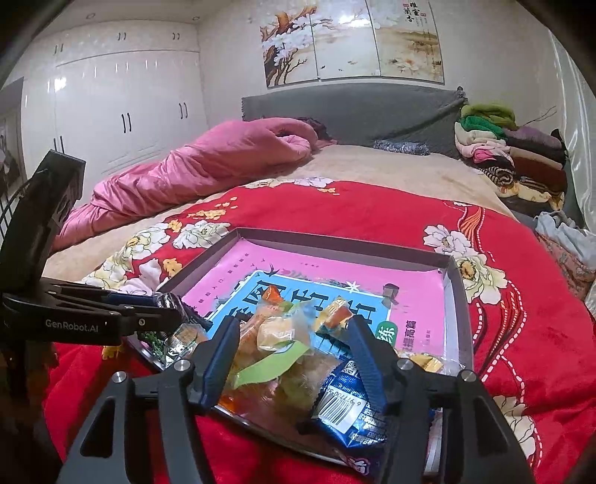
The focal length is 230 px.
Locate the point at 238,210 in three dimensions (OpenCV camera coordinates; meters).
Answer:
(-0.122, -0.108, 0.474)

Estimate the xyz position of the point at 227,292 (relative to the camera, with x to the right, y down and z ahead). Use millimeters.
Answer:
(-80, 37, 260)

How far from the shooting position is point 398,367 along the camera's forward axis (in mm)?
71

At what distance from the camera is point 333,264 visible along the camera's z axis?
280 mm

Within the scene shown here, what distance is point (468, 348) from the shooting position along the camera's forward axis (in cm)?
12.8

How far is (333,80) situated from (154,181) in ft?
6.521

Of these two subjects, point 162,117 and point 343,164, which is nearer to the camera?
point 343,164

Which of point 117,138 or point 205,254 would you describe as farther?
point 117,138

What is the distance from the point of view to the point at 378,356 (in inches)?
3.12

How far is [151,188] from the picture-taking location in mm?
601

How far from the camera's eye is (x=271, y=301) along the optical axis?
0.591 feet

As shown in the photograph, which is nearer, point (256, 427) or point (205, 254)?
point (256, 427)

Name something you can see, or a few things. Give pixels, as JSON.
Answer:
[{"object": "clear snack bag", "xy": [276, 335]}]

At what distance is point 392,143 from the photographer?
1464 millimetres

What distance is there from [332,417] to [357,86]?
2188mm

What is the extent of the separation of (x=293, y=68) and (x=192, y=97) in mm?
1332

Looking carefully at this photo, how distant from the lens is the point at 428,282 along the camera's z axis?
0.221m

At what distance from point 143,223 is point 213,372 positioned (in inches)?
27.24
